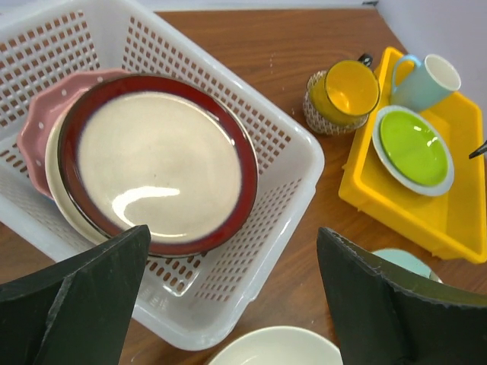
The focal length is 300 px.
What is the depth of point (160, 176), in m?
0.300
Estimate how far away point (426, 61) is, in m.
0.537
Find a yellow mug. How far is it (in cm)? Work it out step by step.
Position in the image: (345, 94)
Edges: (323, 116), (371, 69)
Size in pixels = √((371 - 323)² + (116 - 69)²) = 67 px
Actual size ≈ 9.9 cm
Depth = focal length · actual size / size in pixels = 300 · 9.9 / 67 = 44.3 cm
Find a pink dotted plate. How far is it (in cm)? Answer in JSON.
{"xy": [53, 100], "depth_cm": 32.2}
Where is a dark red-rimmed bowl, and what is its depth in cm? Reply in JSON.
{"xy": [105, 91], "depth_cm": 29.3}
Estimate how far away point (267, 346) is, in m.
0.281
